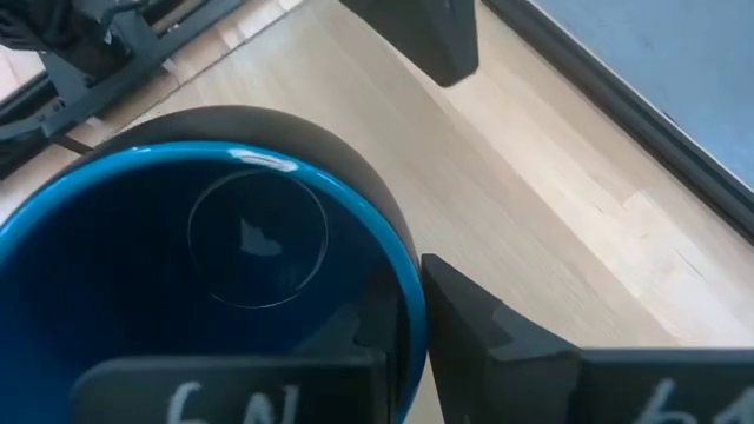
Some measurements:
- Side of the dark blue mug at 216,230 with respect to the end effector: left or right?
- Left!
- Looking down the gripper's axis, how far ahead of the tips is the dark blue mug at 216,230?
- That'd be 45 millimeters.
